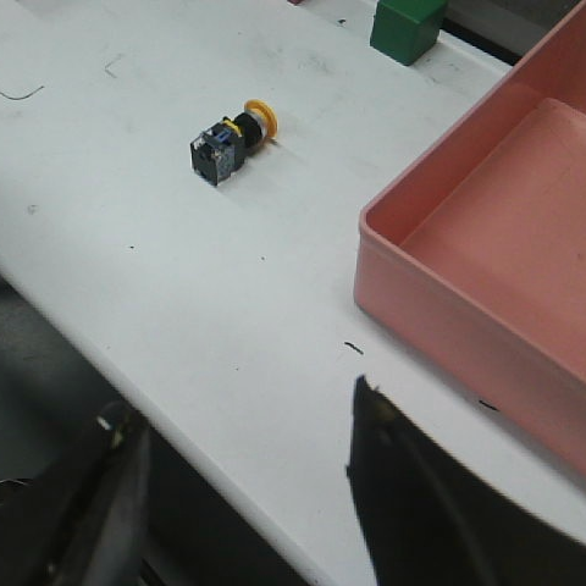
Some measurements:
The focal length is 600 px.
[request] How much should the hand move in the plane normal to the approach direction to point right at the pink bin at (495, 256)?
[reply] 19.7 cm to the right, 7.8 cm down.
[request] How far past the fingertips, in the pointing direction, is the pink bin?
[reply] 35.1 cm.
